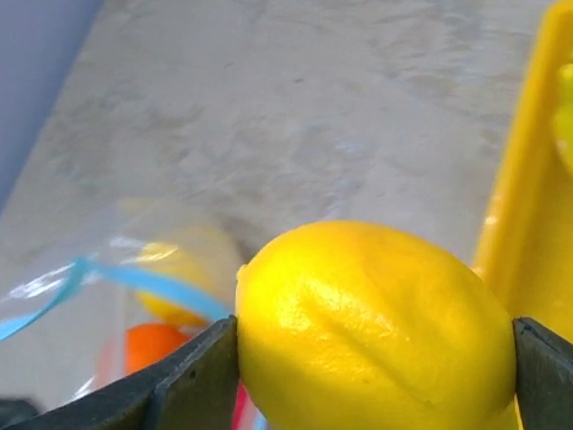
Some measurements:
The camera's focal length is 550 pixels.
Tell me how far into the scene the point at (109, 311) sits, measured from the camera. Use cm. The camera is 51.7 cm from the point at (109, 311).
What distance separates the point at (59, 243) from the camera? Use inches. 22.7 in.
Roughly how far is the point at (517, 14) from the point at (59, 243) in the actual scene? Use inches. Roughly 18.5 in.
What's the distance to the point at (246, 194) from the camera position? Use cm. 48.0 cm, roughly.
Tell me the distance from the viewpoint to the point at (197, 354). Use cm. I'd estimate 11.8 cm.
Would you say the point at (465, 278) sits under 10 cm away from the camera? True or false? False
